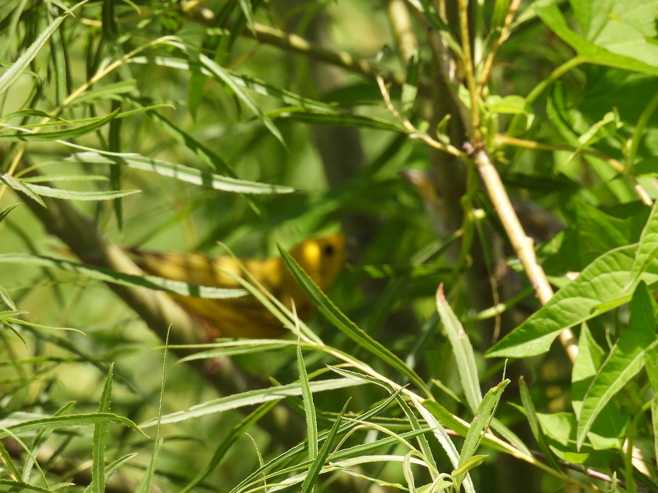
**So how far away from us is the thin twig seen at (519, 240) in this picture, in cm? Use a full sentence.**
In camera coordinates, the thin twig seen at (519, 240) has a depth of 38.6 centimetres.

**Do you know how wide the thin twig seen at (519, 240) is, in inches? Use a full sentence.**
Edge to edge, the thin twig seen at (519, 240) spans 0.3 inches.

